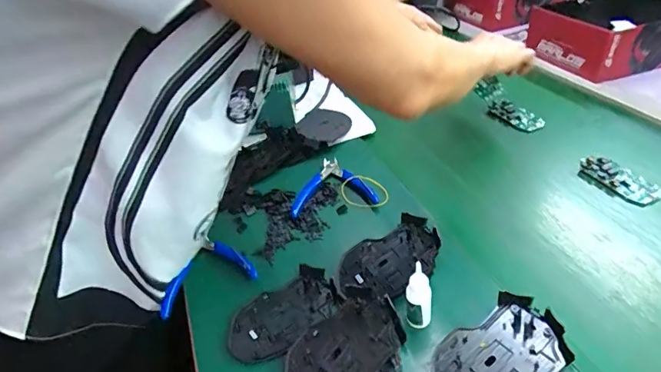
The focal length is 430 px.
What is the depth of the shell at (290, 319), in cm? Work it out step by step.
Opposite edges: (231, 355), (332, 279)
True span parallel to the image plane ≈ 12.6 cm
Span in pixels = sqrt((332 - 231)^2 + (355 - 279)^2) = 126 px
Depth = focal length * true span / span in pixels = 430 * 12.6 / 126 = 43.0 cm
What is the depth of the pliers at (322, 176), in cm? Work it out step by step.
Opposite edges: (290, 210), (378, 196)
True span parallel to the image plane ≈ 12.0 cm
Span in pixels = sqrt((378 - 290)^2 + (210 - 196)^2) = 89 px
Depth = focal length * true span / span in pixels = 430 * 12.0 / 89 = 58.0 cm
